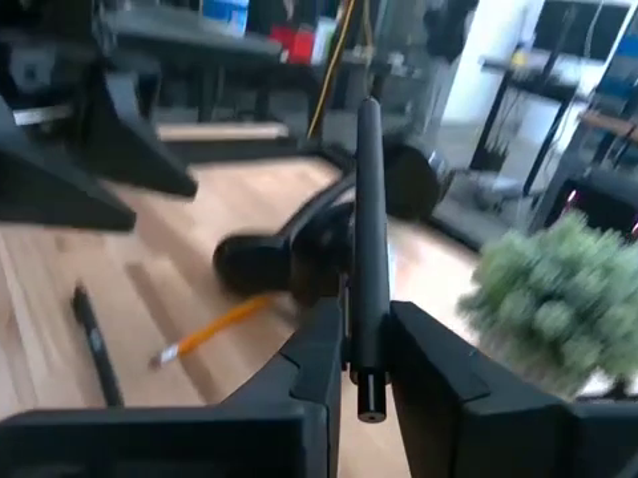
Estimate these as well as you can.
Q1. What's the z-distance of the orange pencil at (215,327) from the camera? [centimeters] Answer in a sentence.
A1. Measured from the camera, the orange pencil at (215,327) is 35.9 cm away.

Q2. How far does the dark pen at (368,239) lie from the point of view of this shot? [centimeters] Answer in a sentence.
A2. The range from the camera to the dark pen at (368,239) is 11.6 cm.

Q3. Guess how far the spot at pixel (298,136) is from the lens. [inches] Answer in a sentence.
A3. In this image, the depth of the spot at pixel (298,136) is roughly 33.0 in.

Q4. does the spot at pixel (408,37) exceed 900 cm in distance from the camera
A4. no

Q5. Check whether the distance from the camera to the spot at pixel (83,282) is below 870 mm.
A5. yes

